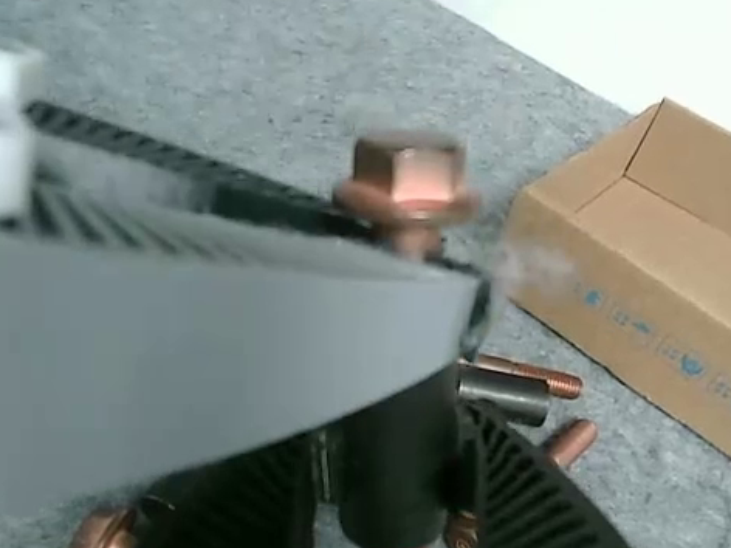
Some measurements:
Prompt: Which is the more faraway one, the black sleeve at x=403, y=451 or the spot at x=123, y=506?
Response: The spot at x=123, y=506, by depth.

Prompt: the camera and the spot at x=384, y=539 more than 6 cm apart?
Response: yep

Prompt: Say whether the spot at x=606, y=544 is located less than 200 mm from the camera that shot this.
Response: yep

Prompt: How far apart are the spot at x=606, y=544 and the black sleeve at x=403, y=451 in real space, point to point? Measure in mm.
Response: Roughly 34 mm.

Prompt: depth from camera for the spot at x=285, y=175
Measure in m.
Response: Somewhere near 0.33 m.

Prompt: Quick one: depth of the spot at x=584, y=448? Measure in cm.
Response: I'd say 24 cm.

